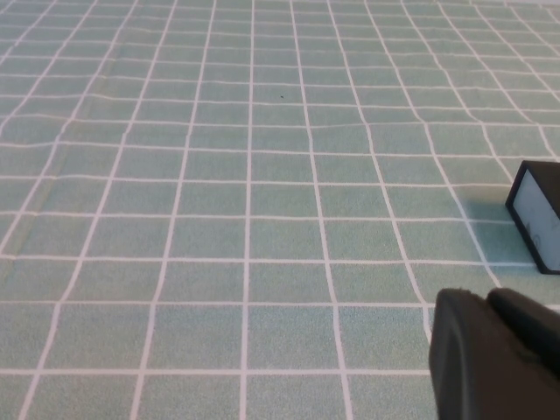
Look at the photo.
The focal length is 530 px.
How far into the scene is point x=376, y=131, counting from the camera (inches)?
About 17.3 in from the camera.
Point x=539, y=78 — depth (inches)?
I'd estimate 21.1 in.
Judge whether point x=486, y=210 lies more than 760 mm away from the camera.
no
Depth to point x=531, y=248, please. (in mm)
Close to 331 mm.
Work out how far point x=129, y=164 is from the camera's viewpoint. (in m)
0.392 m.
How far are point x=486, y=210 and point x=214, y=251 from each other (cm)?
Best guess: 18.8 cm.
